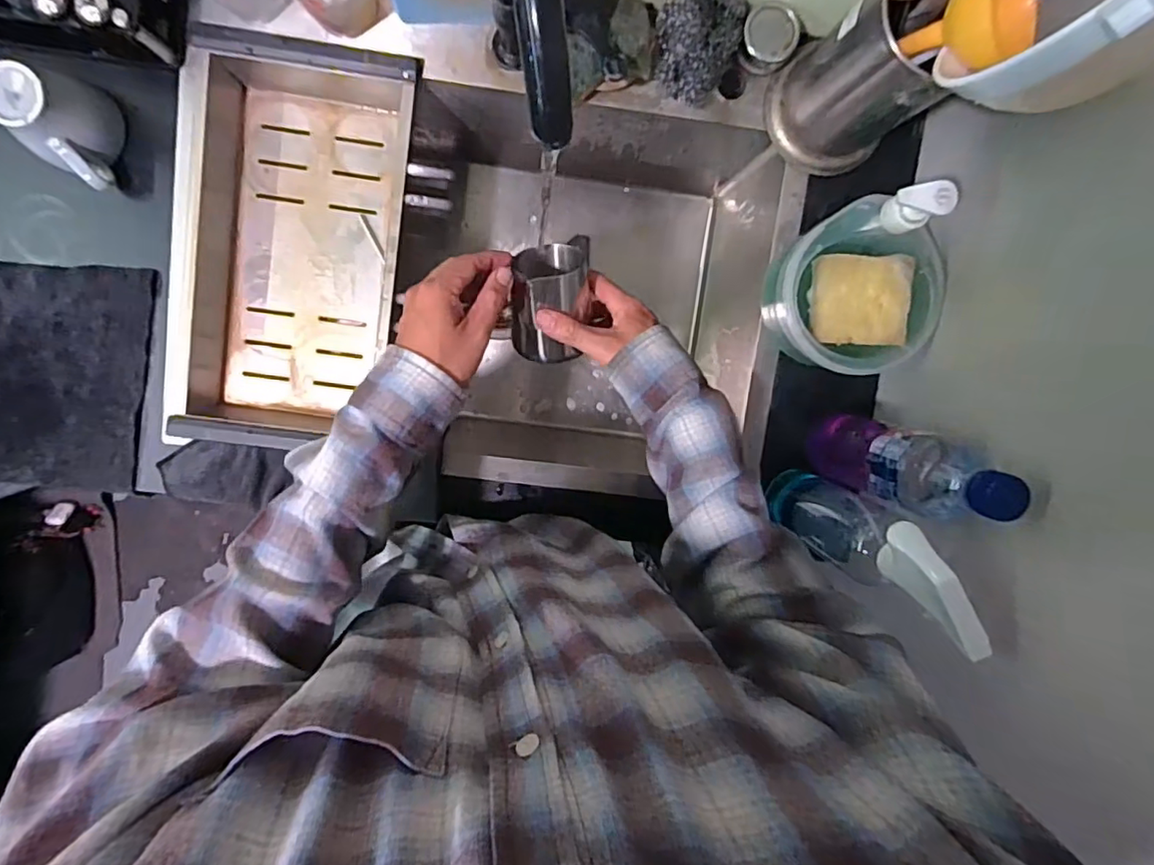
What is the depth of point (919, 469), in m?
0.448
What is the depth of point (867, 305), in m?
0.500
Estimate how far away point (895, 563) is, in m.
0.447
